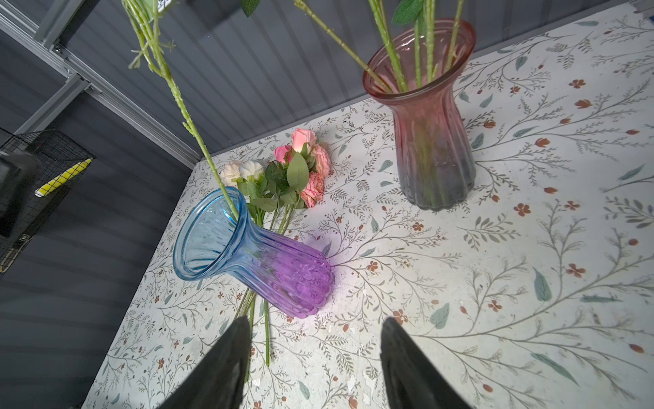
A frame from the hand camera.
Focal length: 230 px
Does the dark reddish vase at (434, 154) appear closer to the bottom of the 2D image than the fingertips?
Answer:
no
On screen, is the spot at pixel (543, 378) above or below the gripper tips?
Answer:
below
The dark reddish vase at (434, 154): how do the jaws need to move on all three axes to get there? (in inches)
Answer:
right: 5.6 in; up: 0.4 in; forward: 7.8 in
